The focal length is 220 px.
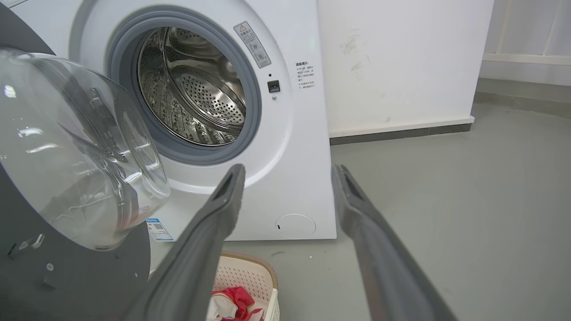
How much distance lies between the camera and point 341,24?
0.85 meters

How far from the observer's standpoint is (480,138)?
958mm

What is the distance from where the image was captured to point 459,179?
787 millimetres

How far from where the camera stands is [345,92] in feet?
3.25

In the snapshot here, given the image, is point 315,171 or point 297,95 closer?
point 297,95

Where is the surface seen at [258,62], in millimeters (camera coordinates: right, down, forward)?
(-45, -181, 414)

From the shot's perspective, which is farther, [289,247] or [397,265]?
[289,247]

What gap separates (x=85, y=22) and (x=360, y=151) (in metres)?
1.02

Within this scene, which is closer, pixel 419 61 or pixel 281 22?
pixel 281 22

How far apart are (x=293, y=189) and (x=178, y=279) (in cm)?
49.7

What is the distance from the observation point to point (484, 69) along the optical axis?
1.25 m

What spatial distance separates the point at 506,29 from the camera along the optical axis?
1109 mm

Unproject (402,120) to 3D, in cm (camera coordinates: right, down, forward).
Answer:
(56.0, -18.0, 102.9)

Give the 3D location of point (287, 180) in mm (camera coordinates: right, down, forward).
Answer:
(11, 52, 538)

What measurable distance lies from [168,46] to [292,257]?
830mm

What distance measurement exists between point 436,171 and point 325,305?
658 mm

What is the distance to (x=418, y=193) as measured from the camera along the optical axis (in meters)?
0.77

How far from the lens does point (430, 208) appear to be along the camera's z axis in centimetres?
70.9

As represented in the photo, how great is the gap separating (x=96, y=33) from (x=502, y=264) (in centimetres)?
105.6

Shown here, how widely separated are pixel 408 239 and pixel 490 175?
1.453 feet

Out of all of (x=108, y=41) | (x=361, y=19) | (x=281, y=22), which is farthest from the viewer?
(x=361, y=19)

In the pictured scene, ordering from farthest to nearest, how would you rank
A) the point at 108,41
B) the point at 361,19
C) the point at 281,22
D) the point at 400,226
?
the point at 361,19 > the point at 400,226 > the point at 108,41 > the point at 281,22

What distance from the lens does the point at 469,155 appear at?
0.88 meters
